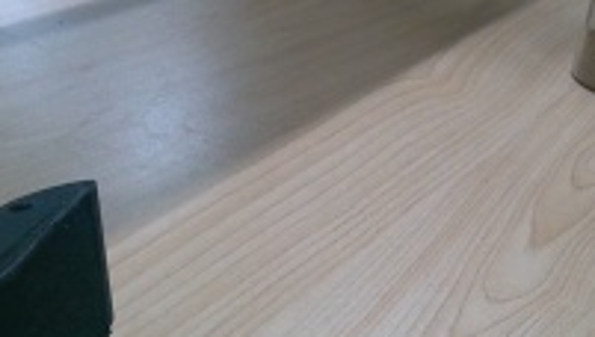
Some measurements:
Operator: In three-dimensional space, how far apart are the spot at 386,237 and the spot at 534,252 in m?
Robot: ~0.072 metres
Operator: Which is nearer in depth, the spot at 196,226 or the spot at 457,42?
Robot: the spot at 196,226
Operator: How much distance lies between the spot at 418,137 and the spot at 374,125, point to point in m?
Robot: ~0.028 metres
